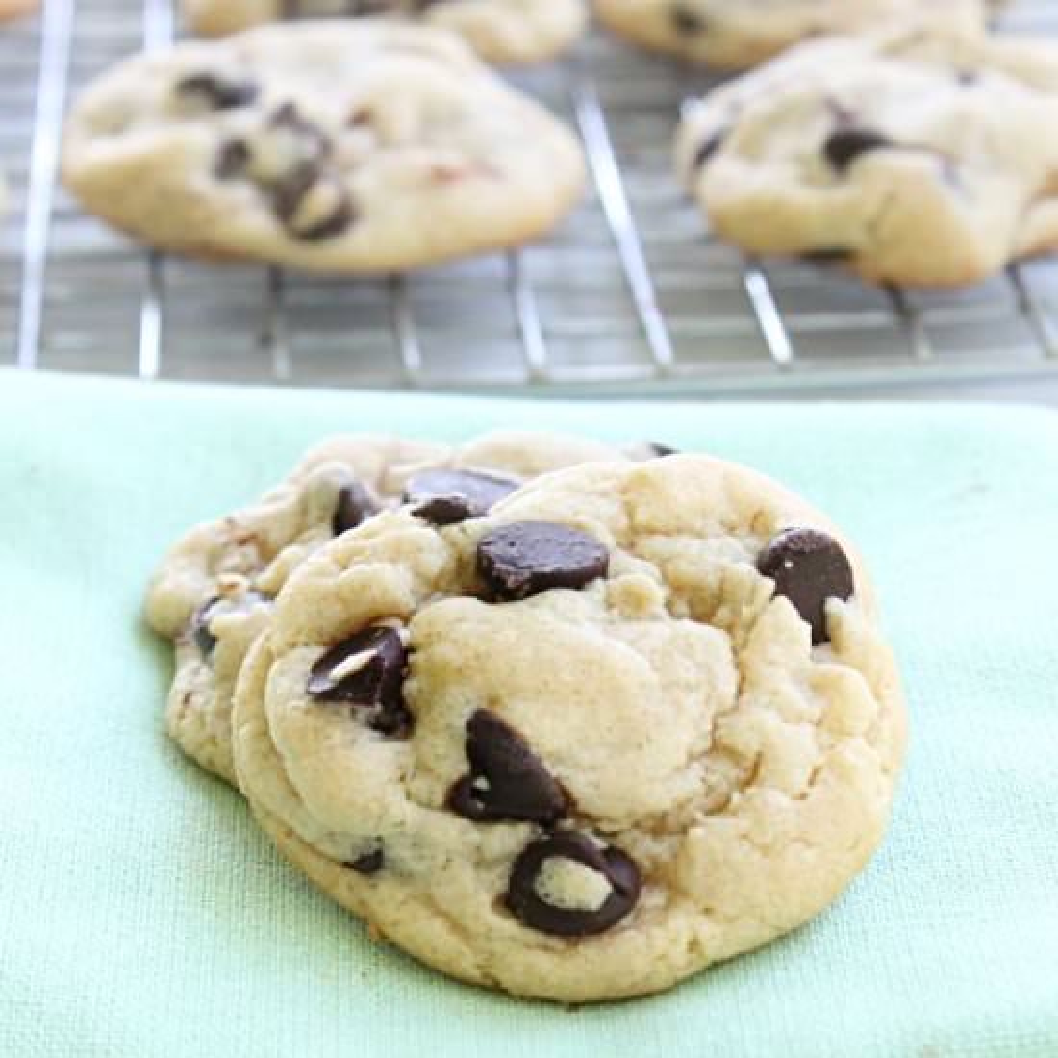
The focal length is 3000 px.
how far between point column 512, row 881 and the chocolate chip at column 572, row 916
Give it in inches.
0.3 inches
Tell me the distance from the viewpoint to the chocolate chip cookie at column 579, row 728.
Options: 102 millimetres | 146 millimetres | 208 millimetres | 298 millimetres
298 millimetres
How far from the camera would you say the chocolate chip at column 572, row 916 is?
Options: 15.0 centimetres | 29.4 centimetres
29.4 centimetres
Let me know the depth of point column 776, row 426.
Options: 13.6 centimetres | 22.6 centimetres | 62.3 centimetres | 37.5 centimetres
37.5 centimetres
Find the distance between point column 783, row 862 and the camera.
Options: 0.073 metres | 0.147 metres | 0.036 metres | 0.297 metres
0.297 metres
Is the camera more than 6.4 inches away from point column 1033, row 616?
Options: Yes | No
Yes
